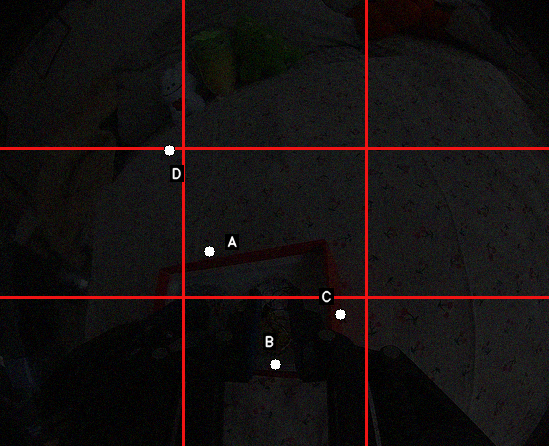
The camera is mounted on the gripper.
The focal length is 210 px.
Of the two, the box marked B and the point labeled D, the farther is the point labeled D.
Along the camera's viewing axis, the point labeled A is 0.254 metres out.
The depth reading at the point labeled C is 0.154 metres.
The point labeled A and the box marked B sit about 0.164 metres from each other.
